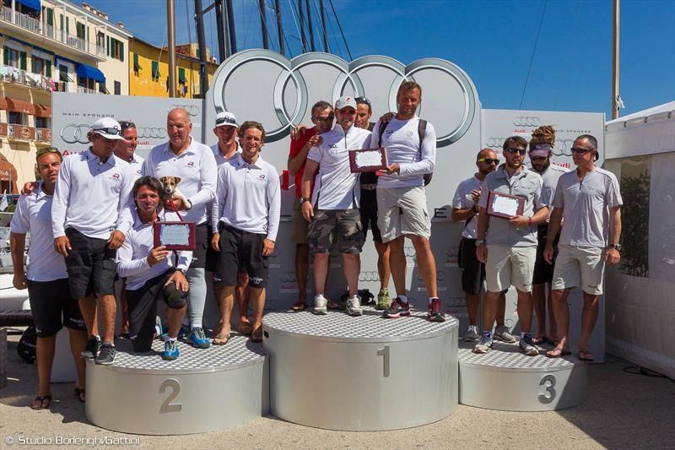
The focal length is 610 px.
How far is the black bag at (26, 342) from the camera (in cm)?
602.0
